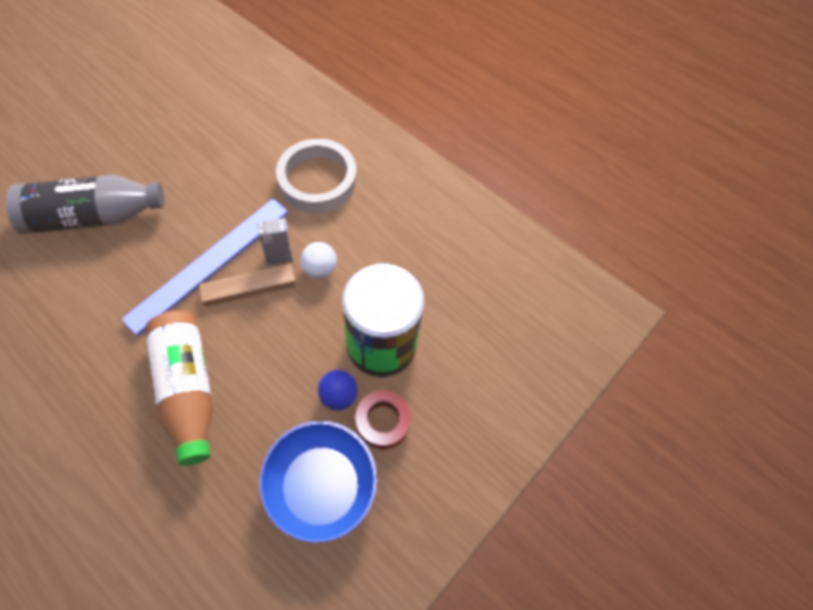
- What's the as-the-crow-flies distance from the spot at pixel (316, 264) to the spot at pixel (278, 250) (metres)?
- 0.048 m
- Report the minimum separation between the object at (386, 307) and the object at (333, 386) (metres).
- 0.014 m
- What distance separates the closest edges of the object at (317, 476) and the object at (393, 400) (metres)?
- 0.011 m
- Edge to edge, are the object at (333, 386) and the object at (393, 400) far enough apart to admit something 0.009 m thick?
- nope
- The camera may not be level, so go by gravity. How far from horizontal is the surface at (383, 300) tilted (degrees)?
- 0 deg
